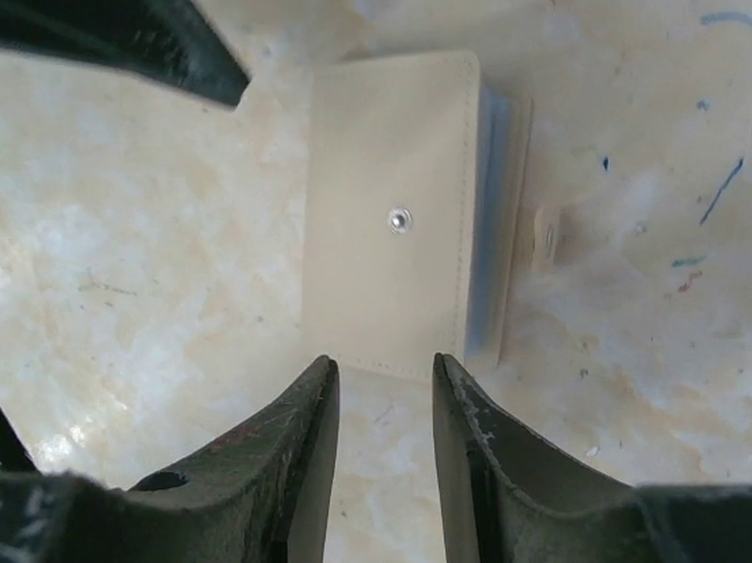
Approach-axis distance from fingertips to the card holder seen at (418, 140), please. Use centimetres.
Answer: 7.4 cm
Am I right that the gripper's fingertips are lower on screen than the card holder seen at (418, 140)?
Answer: yes
